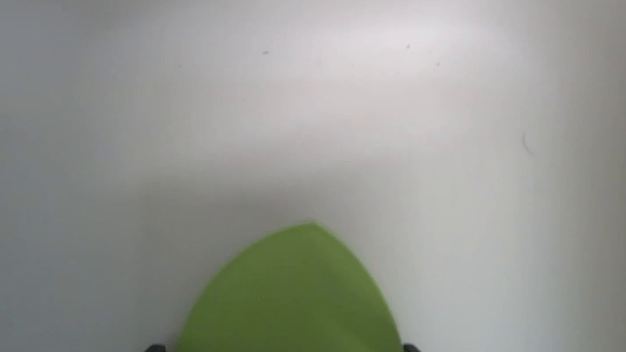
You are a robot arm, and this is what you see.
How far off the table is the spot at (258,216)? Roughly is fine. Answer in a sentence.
It's 0.00m up.
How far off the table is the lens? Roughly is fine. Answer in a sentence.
It's 0.10m up.
